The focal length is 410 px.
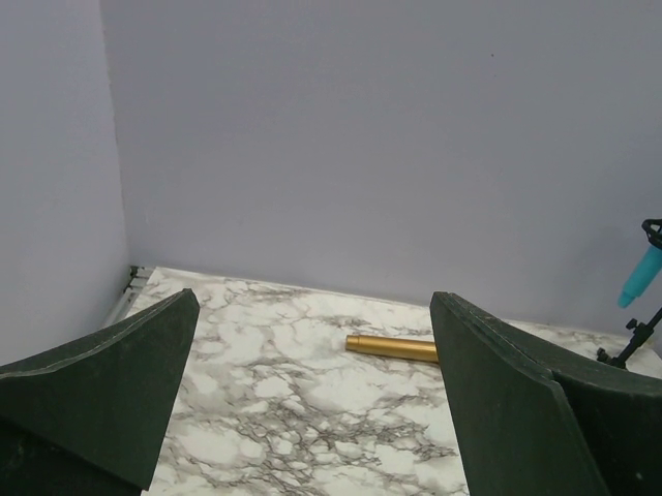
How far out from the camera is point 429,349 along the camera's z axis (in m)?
0.721

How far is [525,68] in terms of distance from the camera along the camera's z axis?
0.621 m

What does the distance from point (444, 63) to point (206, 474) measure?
2.189 feet

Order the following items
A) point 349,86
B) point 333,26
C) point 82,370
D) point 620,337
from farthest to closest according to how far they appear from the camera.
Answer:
point 620,337 → point 349,86 → point 333,26 → point 82,370

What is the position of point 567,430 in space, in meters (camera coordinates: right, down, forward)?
(0.038, 0.029, 0.066)

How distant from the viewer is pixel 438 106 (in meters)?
0.653

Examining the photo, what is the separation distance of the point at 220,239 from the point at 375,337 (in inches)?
13.80

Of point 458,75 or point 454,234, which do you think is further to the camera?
point 454,234

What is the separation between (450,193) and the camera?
0.737m

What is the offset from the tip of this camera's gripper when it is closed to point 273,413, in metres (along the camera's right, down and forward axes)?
(-0.082, 0.217, 0.442)

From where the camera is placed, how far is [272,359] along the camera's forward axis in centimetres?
67.4

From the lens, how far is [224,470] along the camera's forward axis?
51.1 centimetres

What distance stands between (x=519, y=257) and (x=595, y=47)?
1.264 ft

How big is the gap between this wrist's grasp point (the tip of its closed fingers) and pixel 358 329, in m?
0.641

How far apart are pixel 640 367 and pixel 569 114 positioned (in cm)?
57.3

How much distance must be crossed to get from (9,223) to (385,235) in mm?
573

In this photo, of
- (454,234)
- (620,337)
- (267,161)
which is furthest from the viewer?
(620,337)

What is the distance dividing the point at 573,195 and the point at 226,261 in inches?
26.61

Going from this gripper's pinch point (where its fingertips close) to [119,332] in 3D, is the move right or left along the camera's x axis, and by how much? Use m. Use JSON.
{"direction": "left", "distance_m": 0.048}

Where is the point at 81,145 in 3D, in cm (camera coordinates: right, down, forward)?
(-36.1, -15.4, 57.2)

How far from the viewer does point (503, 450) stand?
3.54 inches

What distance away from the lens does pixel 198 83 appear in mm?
631

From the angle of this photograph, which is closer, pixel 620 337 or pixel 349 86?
pixel 349 86

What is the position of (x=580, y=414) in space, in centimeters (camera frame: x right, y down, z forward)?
(3.8, 2.5, 6.2)

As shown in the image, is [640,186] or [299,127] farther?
[640,186]

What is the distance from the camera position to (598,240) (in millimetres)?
794

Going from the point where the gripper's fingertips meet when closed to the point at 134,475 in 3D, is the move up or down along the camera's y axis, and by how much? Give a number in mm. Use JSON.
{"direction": "down", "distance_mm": 39}
